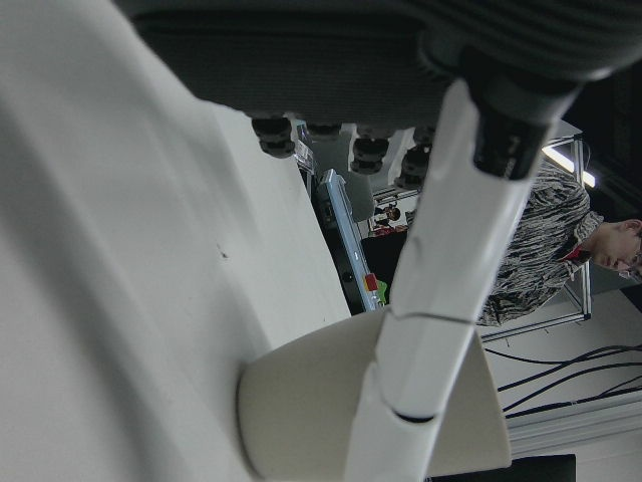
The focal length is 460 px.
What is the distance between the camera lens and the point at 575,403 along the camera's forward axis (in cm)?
71.7

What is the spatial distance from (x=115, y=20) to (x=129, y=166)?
6.9cm

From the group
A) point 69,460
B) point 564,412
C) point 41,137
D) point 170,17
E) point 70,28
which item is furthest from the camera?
point 564,412

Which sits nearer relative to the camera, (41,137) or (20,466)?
(20,466)

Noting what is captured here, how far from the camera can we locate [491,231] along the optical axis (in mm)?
82

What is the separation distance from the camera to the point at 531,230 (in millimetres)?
1512

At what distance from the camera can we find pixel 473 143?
0.076 metres

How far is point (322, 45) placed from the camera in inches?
3.16

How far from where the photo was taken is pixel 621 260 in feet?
4.747

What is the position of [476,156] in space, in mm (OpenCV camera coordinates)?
(25, -14, 76)

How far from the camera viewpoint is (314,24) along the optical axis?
3.04 inches

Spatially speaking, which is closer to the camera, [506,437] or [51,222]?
[51,222]

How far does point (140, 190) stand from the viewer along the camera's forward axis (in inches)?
6.89

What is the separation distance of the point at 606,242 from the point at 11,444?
1.689 meters

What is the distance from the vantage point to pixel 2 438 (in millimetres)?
94

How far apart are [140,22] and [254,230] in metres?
0.224

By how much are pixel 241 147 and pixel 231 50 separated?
24.9 centimetres

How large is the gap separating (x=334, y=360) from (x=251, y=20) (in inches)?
5.57

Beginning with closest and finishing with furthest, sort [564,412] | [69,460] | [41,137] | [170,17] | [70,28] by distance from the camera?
[170,17] < [69,460] < [41,137] < [70,28] < [564,412]

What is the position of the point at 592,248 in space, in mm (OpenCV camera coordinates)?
(886, 31, 1521)

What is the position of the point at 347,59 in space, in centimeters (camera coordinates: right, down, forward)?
(0.4, -3.2, 8.3)

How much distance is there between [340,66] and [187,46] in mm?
28

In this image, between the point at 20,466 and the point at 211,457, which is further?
the point at 211,457
